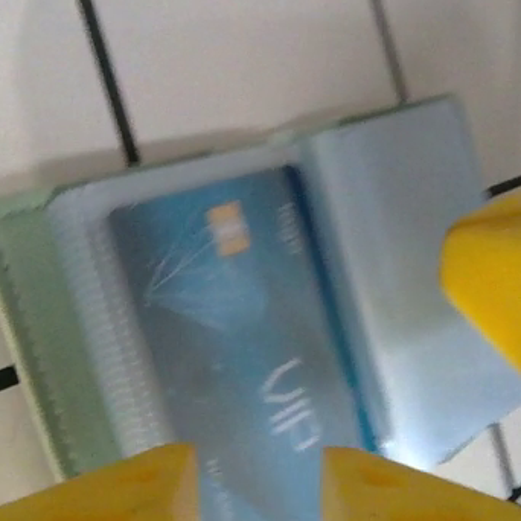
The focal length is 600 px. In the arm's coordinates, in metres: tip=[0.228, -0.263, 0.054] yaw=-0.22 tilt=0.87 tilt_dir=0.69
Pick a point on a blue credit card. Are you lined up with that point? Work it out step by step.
Blue credit card: at (220, 346)
Where the gripper would land if lowered vertically: (156, 452)
Offset right in the image ≈ 0.014 m
Offset up in the image ≈ 0.021 m
Image right, in the arm's axes = (cos(yaw), sin(yaw)) = (cos(-0.22), sin(-0.22)) = (0.976, -0.218)
Image up, in the arm's axes = (-sin(yaw), cos(yaw)) = (0.218, 0.976)
Move = offset right * image right + offset up * image up = 0.014 * (0.976, -0.218) + 0.021 * (0.218, 0.976) = (0.018, 0.017) m
Target = tip + move = (0.228, -0.263) + (0.018, 0.017) = (0.246, -0.246) m
Distance to move = sqrt(0.018^2 + 0.017^2) = 0.025 m
Lined up (within 0.02 m)? 0.025 >= 0.02, so no
